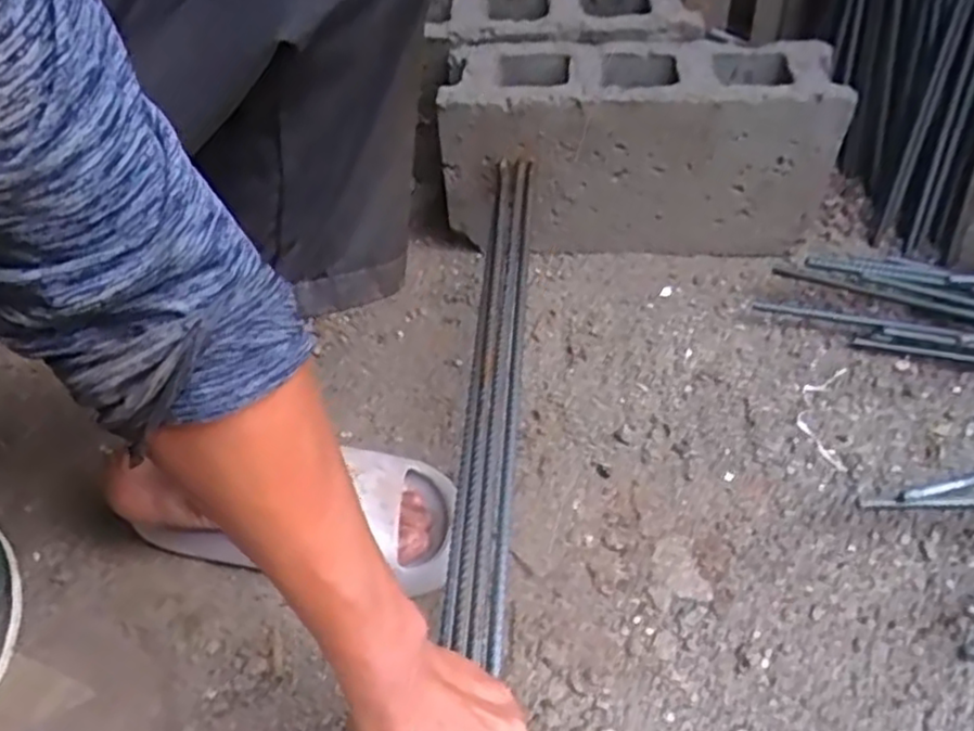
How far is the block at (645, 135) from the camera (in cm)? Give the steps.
Edges: (439, 146), (841, 146)
Physical size ~ 44.0 cm
Apparent size = 841 - 439 = 402 px
Focal length ~ 750 px
Distance from the camera = focal length * physical size / apparent size = 750 * 44.0 / 402 = 82.1 cm
